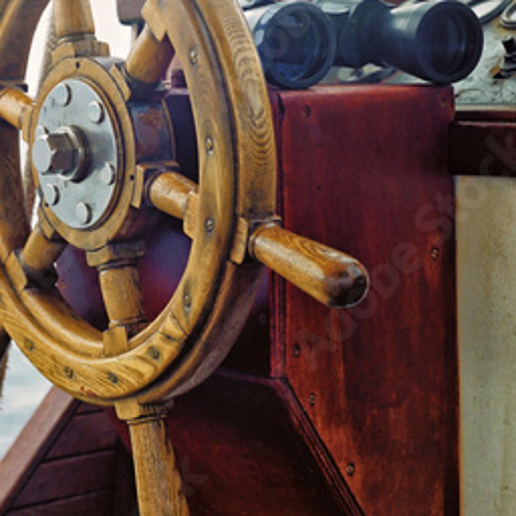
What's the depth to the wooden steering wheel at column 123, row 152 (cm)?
138.8 cm.
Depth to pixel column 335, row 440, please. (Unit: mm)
1453 mm.
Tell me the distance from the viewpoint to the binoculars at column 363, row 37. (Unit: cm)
It's 149.0 cm away.
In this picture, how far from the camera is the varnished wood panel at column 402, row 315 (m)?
It's 1.512 m away.
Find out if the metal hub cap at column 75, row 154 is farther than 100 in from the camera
no
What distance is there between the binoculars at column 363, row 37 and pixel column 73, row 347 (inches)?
The distance is about 14.6 in.
